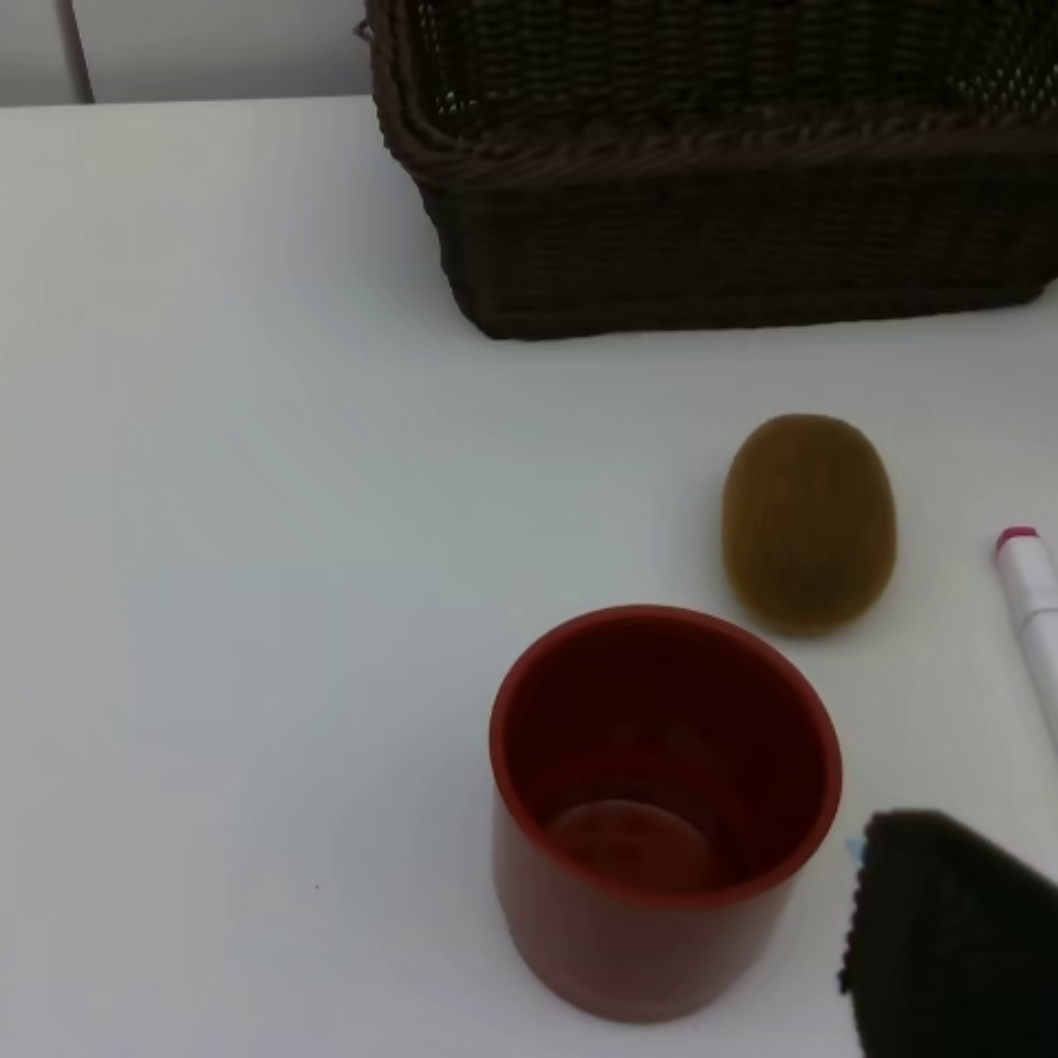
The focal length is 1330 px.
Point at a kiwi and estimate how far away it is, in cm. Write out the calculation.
Location: (812, 512)
Endpoints: (724, 524), (895, 524)
Apparent size = 895 − 724 = 171 px
True size ≈ 5.4 cm
Distance = focal length × true size ÷ apparent size = 1330 × 5.4 ÷ 171 = 42.0 cm
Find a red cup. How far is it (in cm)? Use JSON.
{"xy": [668, 765], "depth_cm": 39.1}
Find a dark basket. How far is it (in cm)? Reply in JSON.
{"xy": [624, 164], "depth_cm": 45.3}
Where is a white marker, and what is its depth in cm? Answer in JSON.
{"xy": [1041, 607], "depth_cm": 43.5}
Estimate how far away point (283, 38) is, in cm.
66.4
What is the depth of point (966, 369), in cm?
53.5
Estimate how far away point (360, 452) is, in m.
0.517
